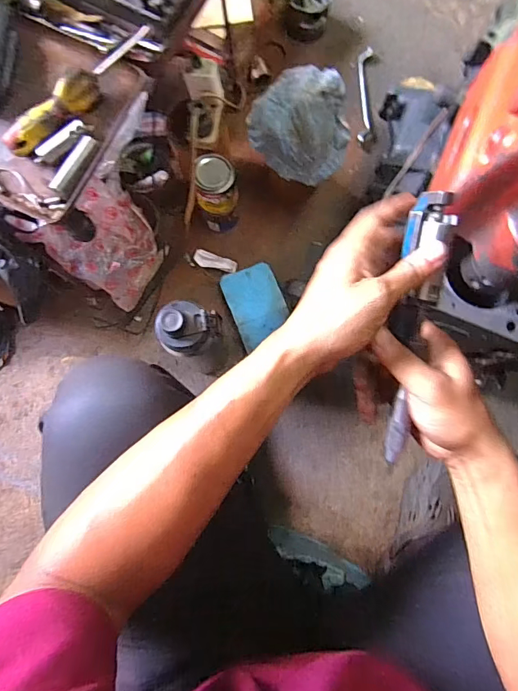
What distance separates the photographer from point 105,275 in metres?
0.720

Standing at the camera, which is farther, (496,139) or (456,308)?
(456,308)

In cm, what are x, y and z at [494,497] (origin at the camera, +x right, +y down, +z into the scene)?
(17.9, 11.5, 31.9)

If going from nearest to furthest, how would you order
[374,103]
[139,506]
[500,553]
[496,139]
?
[139,506]
[500,553]
[496,139]
[374,103]

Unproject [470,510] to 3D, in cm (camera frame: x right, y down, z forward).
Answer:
(17.0, 13.2, 33.9)

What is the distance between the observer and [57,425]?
1.184ft

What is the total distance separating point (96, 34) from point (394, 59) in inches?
26.38

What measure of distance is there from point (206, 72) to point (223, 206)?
198 millimetres

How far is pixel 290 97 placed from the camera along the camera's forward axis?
65.4 centimetres

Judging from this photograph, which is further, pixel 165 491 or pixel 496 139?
pixel 496 139

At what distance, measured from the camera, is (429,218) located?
0.305 m

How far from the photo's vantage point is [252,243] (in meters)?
0.845

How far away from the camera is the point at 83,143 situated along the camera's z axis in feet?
1.544

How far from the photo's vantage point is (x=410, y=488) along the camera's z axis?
74.0 centimetres

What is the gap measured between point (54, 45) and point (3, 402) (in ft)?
1.941

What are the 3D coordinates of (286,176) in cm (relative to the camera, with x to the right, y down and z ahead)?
(4.7, -27.9, 70.3)

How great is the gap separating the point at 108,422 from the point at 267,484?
0.462 m

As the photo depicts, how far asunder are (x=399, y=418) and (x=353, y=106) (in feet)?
2.479

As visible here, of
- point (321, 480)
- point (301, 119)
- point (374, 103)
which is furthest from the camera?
point (374, 103)

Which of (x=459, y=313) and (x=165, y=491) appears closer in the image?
(x=165, y=491)

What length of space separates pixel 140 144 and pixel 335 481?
70.4 centimetres

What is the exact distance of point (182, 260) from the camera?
0.812 m

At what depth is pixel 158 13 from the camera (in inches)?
18.79
